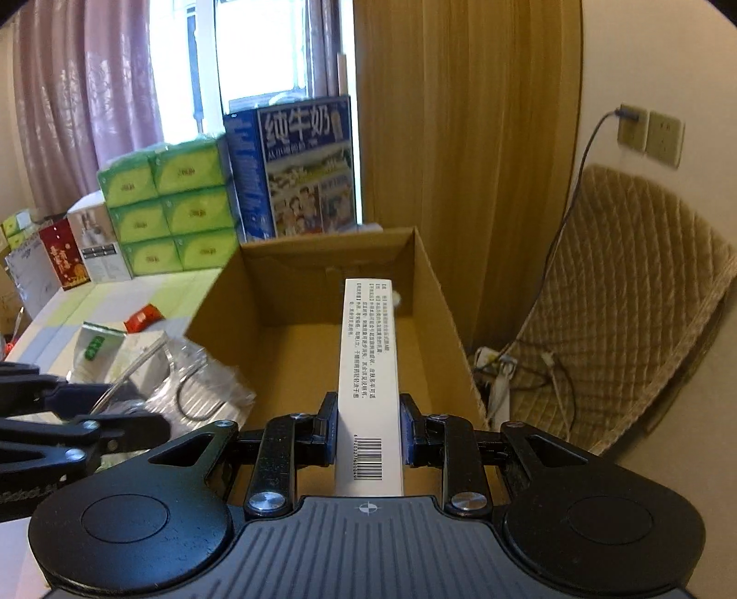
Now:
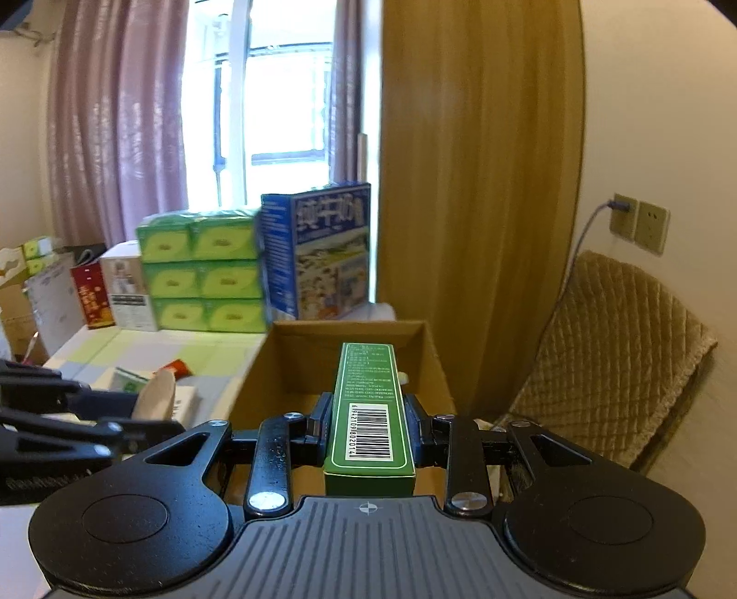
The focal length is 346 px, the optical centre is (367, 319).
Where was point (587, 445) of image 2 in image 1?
[604, 379]
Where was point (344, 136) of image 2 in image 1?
[324, 64]
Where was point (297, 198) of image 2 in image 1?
[264, 111]
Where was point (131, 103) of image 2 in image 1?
[98, 62]
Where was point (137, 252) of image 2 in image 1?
[102, 199]
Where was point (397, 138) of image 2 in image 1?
[375, 46]
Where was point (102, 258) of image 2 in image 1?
[69, 213]
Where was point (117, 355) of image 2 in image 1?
[90, 312]
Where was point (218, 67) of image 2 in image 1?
[190, 15]
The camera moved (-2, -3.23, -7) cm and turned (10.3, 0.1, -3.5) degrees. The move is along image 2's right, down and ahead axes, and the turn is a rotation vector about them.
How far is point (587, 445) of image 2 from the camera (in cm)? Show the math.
Same point in image 1: (604, 379)
Lens distortion: too large to triangulate
Depth by eye ~ 57.1 cm
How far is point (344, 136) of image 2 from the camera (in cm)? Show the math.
Same point in image 1: (324, 64)
Lens distortion: too large to triangulate
Depth by eye ~ 133.1 cm
